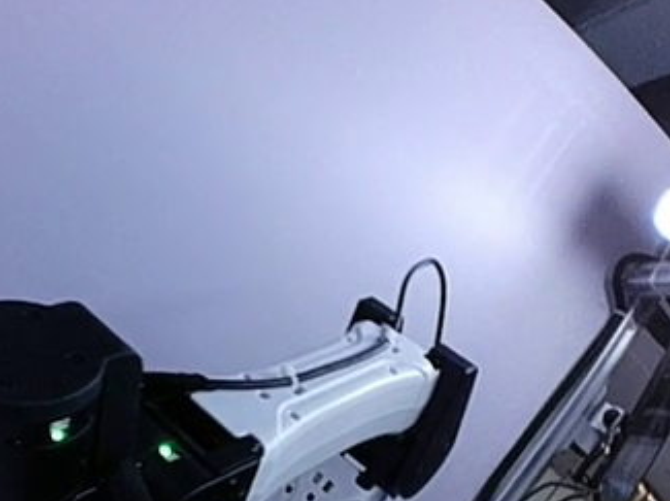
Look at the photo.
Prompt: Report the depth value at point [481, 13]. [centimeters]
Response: 82.9 cm

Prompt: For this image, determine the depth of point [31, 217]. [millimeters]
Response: 671 mm

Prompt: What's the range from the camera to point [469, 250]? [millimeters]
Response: 802 mm

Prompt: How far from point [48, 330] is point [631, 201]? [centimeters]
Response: 80.2 cm

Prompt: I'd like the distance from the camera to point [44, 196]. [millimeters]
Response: 676 mm

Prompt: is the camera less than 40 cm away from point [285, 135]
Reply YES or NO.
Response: NO

